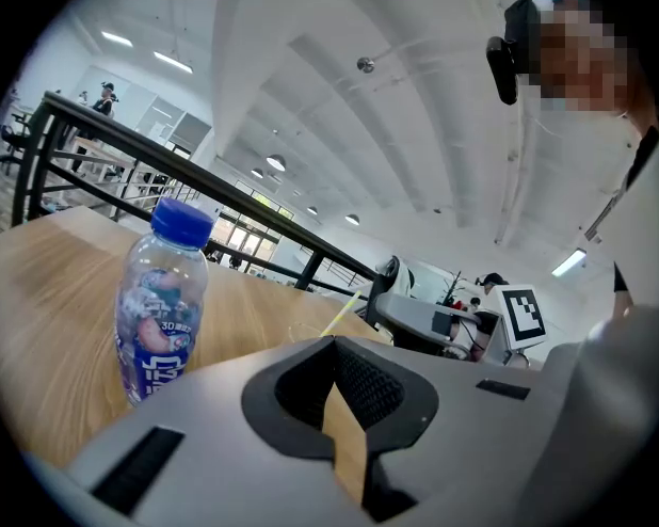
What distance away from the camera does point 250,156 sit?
202.42 inches

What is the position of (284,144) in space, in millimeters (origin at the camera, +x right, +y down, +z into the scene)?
(-1517, -3937, 4535)

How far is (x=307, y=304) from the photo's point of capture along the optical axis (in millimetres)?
649

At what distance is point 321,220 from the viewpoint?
708.7 centimetres

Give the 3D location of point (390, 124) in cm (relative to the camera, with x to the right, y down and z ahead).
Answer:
(124.8, -286.9, 257.2)

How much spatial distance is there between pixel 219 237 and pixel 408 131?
795.4cm

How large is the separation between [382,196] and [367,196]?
2.090 ft

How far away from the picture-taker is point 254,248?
680.6 centimetres

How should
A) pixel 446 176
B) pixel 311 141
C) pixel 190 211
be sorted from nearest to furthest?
pixel 190 211 → pixel 446 176 → pixel 311 141

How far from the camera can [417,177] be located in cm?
359.7

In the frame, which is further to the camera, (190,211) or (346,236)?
(346,236)

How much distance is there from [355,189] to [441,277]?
4.362 metres

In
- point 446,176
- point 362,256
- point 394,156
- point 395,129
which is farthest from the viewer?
point 362,256

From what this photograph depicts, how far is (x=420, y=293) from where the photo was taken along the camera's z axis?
5108 millimetres

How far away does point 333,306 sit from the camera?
796mm

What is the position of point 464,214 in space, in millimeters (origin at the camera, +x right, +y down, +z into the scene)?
(3798, -1368, 3646)

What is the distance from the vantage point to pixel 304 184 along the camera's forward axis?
6537 mm

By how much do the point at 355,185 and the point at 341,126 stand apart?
2311 mm

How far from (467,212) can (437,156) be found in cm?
193.1

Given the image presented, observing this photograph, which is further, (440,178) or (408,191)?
(408,191)

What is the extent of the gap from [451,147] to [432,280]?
4113 millimetres

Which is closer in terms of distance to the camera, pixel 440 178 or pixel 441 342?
pixel 441 342

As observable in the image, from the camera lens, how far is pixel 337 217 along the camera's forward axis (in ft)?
22.187
